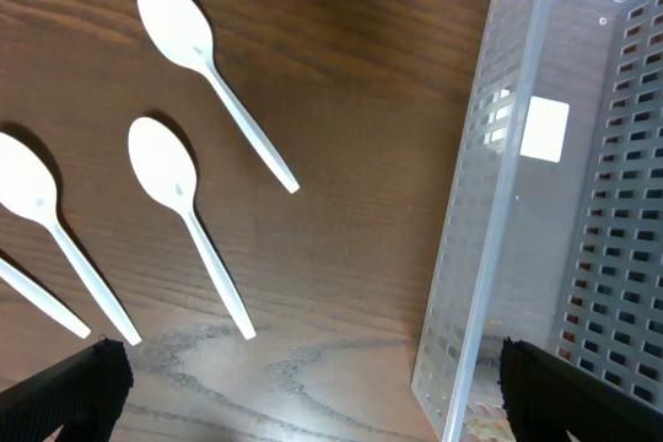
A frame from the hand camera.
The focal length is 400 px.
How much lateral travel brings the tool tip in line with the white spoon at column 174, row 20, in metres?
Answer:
0.089 to the left
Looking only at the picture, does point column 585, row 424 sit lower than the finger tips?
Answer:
yes
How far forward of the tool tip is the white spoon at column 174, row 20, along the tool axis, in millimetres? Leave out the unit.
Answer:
224
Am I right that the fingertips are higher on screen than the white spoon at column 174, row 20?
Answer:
no
